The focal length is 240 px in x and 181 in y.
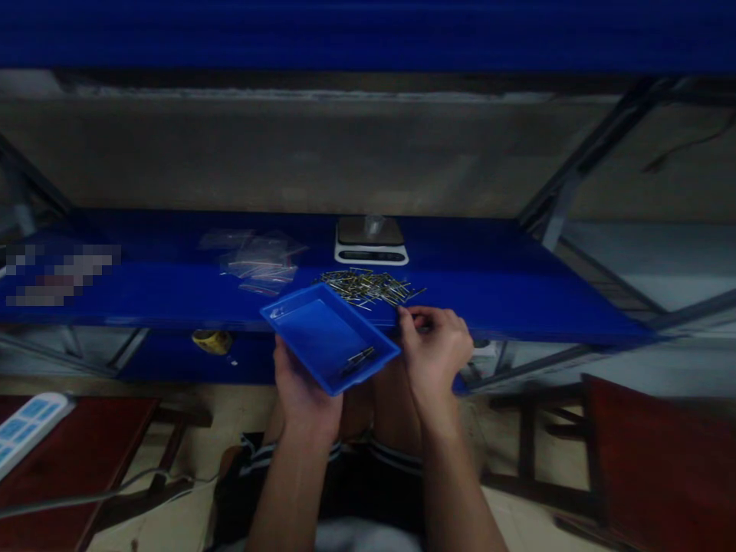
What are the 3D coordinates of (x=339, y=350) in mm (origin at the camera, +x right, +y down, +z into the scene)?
(-37, 126, 307)

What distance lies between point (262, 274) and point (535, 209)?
0.643m

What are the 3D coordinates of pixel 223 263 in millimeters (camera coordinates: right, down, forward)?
(-260, -30, 401)

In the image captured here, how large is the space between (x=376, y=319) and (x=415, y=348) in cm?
7.4

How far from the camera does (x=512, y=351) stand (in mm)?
695

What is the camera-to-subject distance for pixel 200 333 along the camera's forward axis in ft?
2.207

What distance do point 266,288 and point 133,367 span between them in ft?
3.276

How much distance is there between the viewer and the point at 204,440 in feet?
2.195

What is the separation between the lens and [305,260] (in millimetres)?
436

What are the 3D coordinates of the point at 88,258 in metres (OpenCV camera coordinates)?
(-0.498, -0.042, 0.351)

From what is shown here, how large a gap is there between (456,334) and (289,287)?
24.5 cm

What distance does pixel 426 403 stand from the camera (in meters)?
0.278

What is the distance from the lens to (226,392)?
2.864 feet

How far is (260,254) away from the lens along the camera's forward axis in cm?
42.6

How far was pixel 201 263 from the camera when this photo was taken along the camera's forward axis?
60.5 cm

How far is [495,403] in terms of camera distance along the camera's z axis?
0.958m

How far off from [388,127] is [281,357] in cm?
71.5

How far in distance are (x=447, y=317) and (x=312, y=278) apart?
21.4 cm
